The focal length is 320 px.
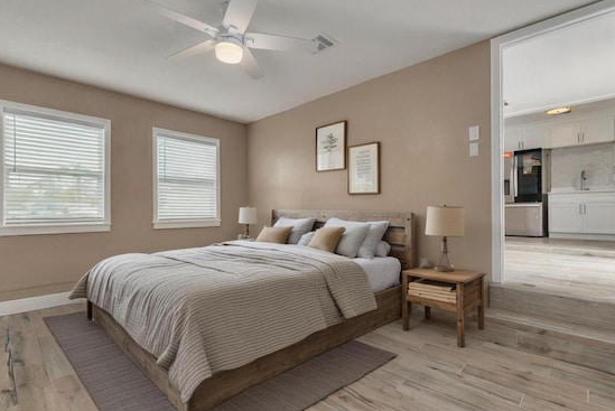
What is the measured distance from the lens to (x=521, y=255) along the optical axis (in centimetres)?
465

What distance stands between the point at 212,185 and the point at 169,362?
12.9ft

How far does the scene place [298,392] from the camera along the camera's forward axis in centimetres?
192

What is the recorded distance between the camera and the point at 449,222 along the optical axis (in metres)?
2.81

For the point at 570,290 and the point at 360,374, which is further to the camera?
the point at 570,290

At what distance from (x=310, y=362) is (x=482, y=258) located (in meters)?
1.95

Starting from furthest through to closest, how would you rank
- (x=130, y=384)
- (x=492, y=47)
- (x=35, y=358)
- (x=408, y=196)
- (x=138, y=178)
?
(x=138, y=178)
(x=408, y=196)
(x=492, y=47)
(x=35, y=358)
(x=130, y=384)

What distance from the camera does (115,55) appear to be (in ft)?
10.9

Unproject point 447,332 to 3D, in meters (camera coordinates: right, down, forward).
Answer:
(1.26, 1.14, 2.82)

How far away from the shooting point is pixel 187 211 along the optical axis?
5.06 meters

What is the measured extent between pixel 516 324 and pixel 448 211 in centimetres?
105

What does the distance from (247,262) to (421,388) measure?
1.61m

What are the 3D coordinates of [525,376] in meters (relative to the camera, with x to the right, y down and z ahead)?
(1.44, 1.13, 2.05)

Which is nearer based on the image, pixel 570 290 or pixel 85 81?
pixel 570 290

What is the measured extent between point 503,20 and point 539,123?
16.3 feet

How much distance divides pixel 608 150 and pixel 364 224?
19.3 ft

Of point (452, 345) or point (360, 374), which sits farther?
point (452, 345)

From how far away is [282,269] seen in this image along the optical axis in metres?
2.47

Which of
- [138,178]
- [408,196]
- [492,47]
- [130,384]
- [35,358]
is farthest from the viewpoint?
[138,178]

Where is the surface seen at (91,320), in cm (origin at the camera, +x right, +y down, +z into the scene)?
(-220, 118, 323)

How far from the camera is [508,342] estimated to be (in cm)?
254

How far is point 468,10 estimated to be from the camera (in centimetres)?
262

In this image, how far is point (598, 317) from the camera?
2386 mm
